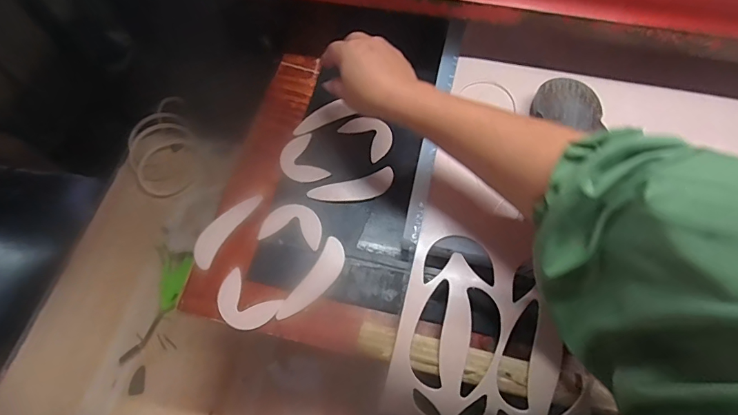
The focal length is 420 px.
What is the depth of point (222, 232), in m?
0.480
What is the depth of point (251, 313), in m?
0.439
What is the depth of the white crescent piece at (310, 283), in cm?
44.8
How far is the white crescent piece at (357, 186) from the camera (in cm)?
49.1
